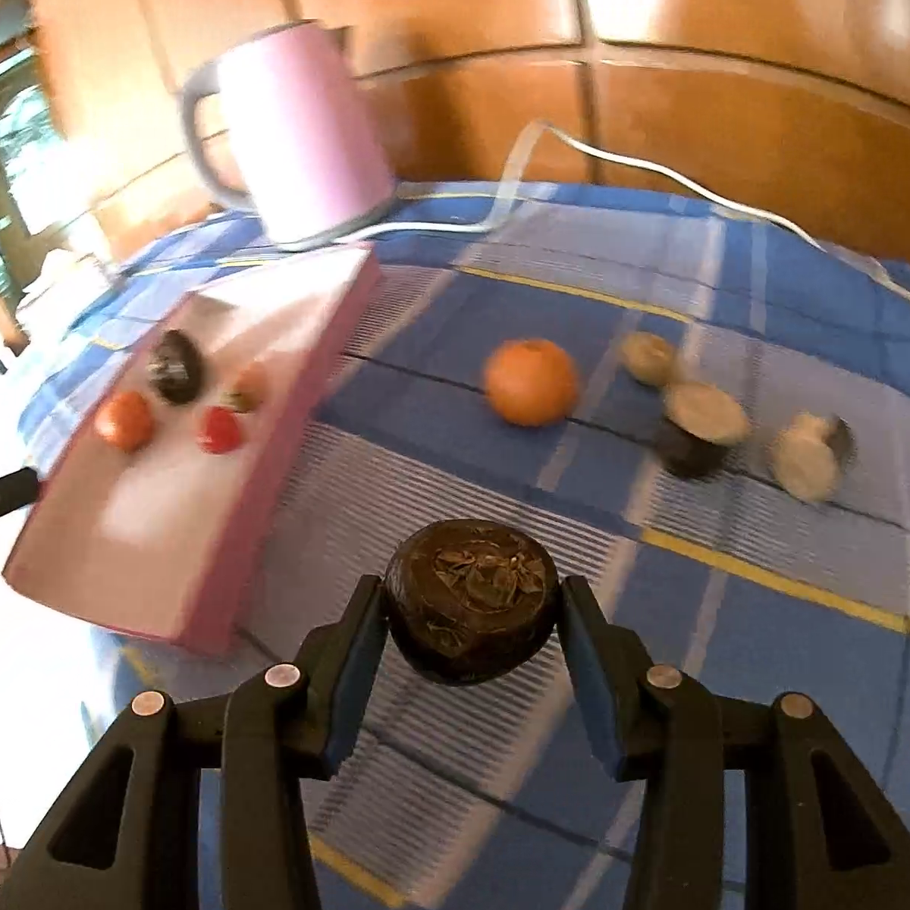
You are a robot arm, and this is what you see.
- If a printer prints this photo starting from its bottom edge, which of the dark round fruit at x=471, y=591 or the pink kettle at x=302, y=139 gets printed first?
[1] the dark round fruit [2] the pink kettle
- 1
- Treating the picture as a map oriented with north at the top, which is further south: the dark round fruit at x=471, y=591 or the pink kettle at x=302, y=139?
[1] the dark round fruit [2] the pink kettle
- 1
- Which direction, as seen by the camera, would carry the dark round fruit at x=471, y=591 away from the pink kettle at x=302, y=139 rather than toward it: left or right?
[1] left [2] right
- 2
- If someone pokes the right side of the pink kettle at x=302, y=139 from the camera's perspective, does it slide farther or closer with respect to the dark round fruit at x=471, y=591?
[1] closer [2] farther
- 2
- Want the pink-rimmed tray at x=142, y=543 farther from the image centre? Push it from which side, left or right?
[1] left [2] right
- 2
- If a photographer sorted just the dark round fruit at x=471, y=591 and the pink kettle at x=302, y=139 into near and far layers, would the dark round fruit at x=471, y=591 go in the foreground or the background?
[1] the background [2] the foreground
- 2
